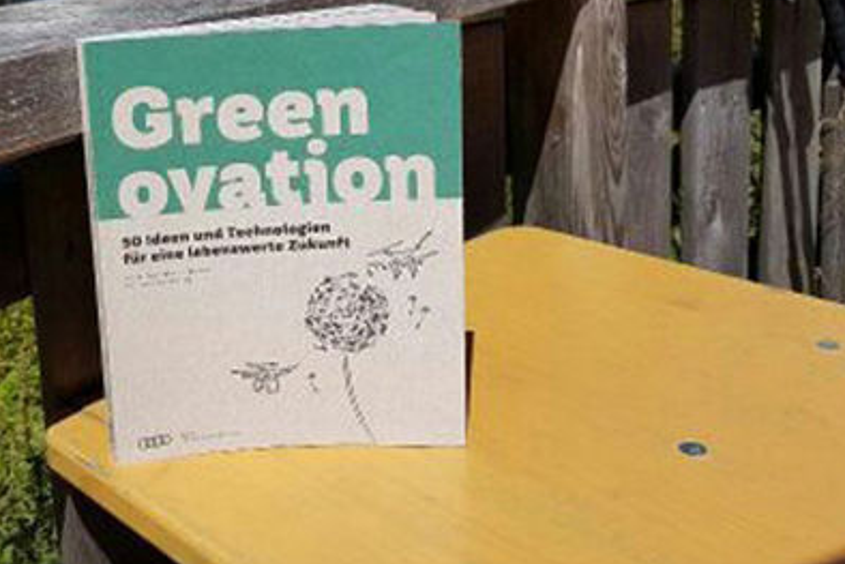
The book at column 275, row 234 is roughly 21.8 cm across.
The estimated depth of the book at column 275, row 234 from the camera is 94.6 cm.
